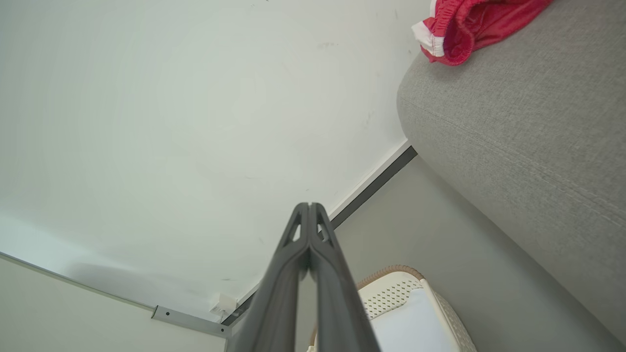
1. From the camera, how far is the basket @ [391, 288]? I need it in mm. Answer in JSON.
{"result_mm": 491}
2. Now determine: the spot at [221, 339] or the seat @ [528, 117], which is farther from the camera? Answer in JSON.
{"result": "spot at [221, 339]"}
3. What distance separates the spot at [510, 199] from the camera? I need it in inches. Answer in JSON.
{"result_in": 8.8}
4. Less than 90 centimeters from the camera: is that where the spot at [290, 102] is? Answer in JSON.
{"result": true}
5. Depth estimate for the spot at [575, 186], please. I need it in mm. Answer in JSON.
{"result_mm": 162}
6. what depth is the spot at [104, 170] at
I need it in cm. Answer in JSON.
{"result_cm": 69.2}
